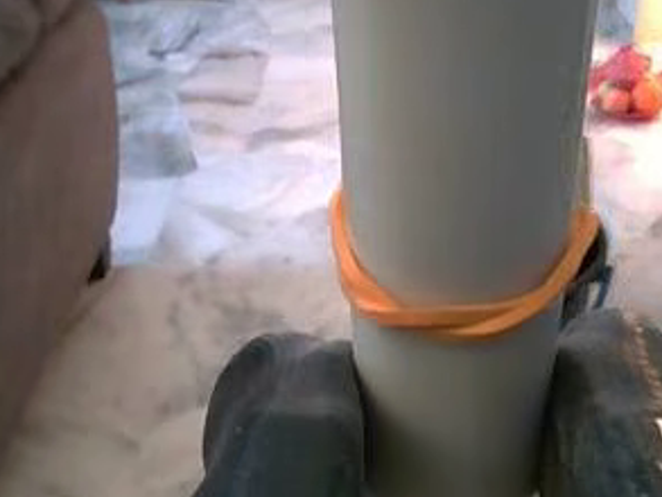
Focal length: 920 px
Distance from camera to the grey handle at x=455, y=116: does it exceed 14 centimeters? nope
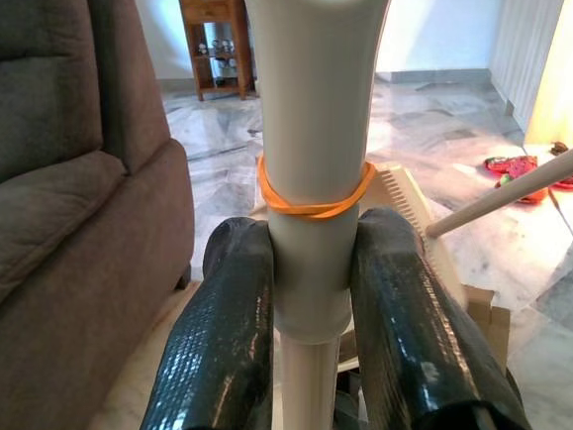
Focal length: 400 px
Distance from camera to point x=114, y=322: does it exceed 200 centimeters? nope
